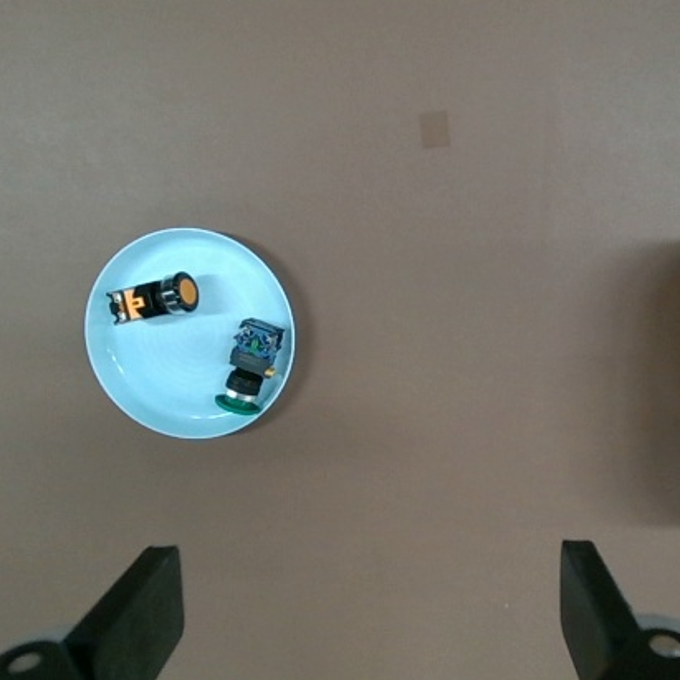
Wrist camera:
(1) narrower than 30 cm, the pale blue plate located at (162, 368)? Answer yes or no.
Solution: Yes.
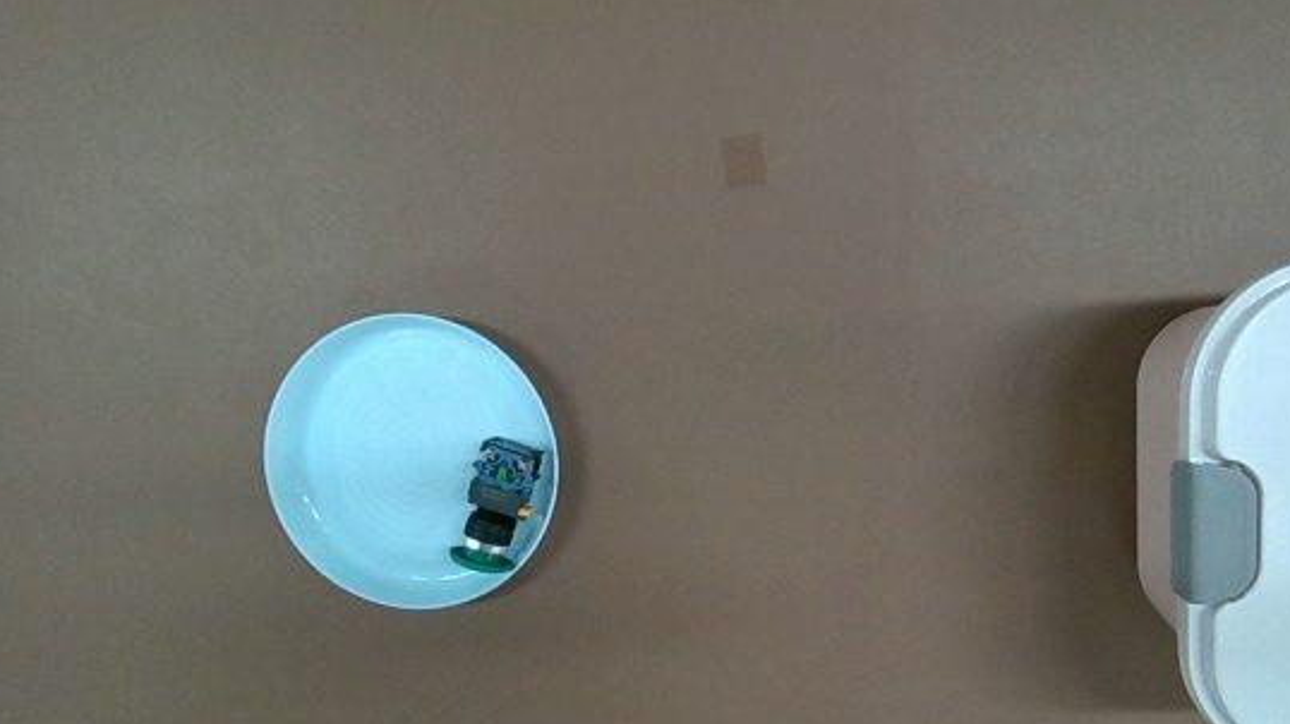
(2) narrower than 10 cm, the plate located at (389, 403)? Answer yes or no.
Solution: No.
